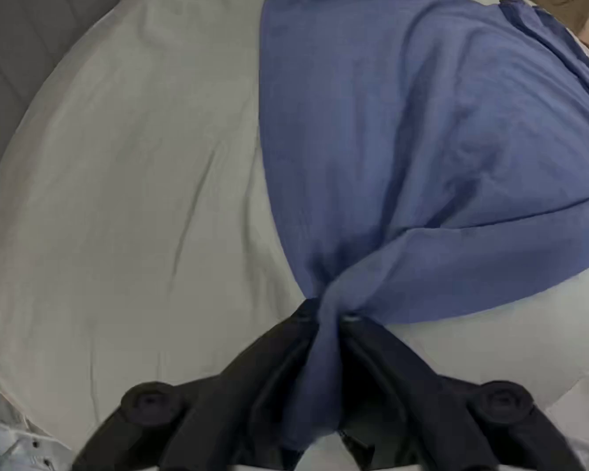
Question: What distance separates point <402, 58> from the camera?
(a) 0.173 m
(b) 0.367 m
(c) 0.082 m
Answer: (a) 0.173 m

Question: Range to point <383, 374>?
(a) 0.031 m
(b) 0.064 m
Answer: (b) 0.064 m

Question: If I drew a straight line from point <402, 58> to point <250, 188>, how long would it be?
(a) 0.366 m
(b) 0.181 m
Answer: (b) 0.181 m

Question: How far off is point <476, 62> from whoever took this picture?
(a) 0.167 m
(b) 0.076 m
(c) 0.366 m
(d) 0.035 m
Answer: (a) 0.167 m

